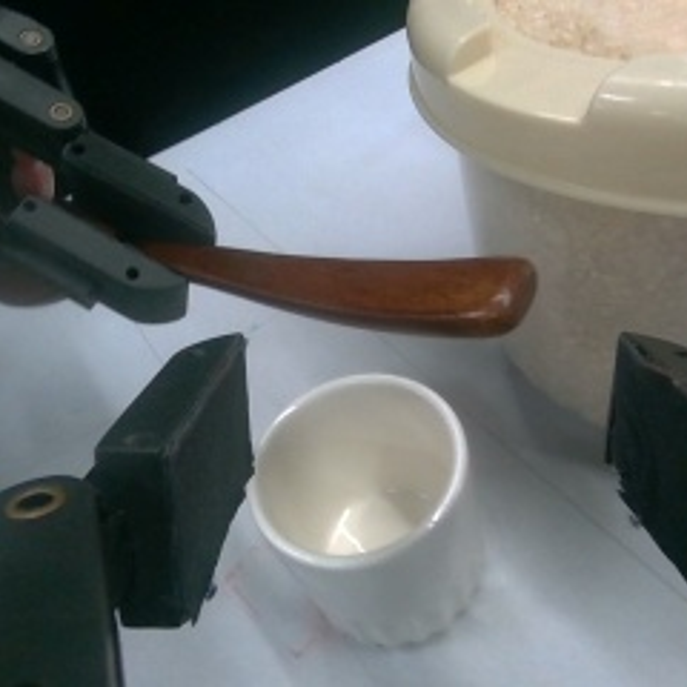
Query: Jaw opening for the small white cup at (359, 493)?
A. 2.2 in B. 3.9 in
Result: A
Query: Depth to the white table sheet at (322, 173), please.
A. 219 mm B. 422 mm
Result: B
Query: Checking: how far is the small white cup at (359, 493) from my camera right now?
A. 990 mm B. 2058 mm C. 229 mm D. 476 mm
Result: C
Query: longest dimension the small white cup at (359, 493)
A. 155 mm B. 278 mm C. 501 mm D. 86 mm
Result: D
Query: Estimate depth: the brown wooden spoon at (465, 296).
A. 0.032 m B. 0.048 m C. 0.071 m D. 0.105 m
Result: D
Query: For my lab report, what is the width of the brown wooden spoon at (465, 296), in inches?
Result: 0.5 in
